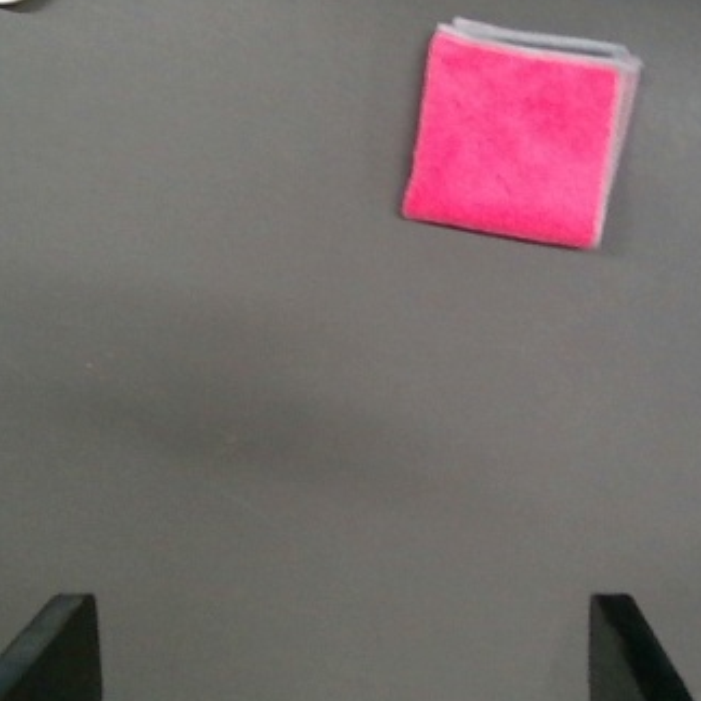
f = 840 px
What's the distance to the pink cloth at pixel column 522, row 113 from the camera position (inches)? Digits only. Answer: 19.7
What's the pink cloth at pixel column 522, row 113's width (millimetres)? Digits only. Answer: 122
